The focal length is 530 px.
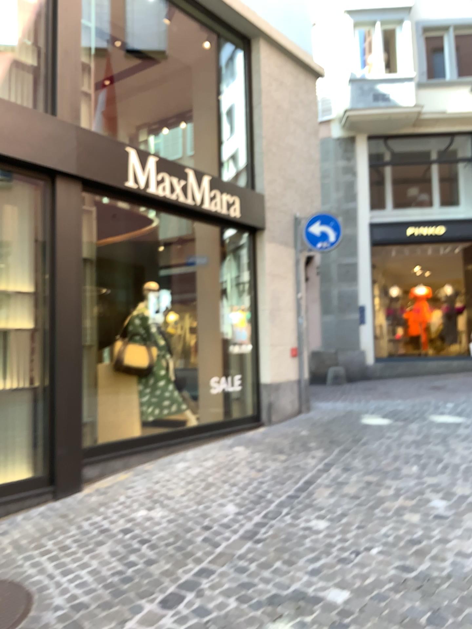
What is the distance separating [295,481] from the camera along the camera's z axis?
4.37 meters

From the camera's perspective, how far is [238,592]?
8.93 feet

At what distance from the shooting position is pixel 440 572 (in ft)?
8.87

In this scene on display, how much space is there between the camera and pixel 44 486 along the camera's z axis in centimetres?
438

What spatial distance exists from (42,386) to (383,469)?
2917 millimetres

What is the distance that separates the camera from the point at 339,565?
2.90m

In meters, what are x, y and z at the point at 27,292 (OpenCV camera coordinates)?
(-1.69, -0.16, 4.29)

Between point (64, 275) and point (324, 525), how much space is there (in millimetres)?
2837

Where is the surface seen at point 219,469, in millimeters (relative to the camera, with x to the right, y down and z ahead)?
(-164, 1413, 4801)

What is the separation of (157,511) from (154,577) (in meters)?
0.94

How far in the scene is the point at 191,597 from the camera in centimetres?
272

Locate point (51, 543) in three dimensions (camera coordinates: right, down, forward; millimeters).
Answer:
(-1204, 1497, 3459)

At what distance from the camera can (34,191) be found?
173 inches

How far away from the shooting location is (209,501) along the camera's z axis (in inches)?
159

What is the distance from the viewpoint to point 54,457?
4398 millimetres
